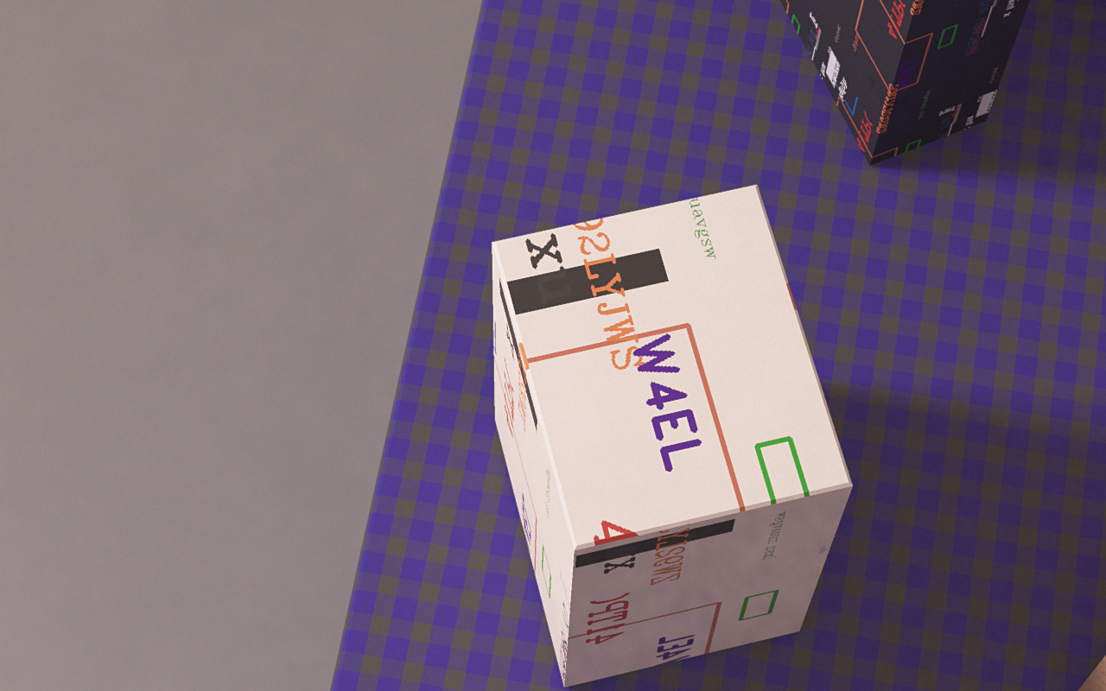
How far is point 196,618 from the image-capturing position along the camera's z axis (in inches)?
60.12

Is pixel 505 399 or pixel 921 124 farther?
pixel 921 124

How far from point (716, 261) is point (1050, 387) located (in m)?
0.154

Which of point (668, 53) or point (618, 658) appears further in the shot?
point (668, 53)

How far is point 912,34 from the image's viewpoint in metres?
0.649

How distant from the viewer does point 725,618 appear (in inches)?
24.79

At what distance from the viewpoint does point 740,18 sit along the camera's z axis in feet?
2.413

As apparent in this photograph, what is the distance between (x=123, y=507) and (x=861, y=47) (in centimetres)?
96.0

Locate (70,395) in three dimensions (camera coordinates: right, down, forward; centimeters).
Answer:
(-31.1, 3.2, 158.6)

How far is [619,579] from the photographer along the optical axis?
576 mm

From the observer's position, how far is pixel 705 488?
55.4 centimetres

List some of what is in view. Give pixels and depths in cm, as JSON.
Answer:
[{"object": "box", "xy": [663, 433], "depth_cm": 55.9}]

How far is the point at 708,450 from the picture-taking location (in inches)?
21.96

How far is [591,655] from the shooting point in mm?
630

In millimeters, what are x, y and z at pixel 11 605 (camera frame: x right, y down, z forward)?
(-337, 162, 1529)

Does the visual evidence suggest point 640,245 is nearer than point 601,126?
Yes

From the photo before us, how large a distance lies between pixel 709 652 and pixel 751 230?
13.3 centimetres
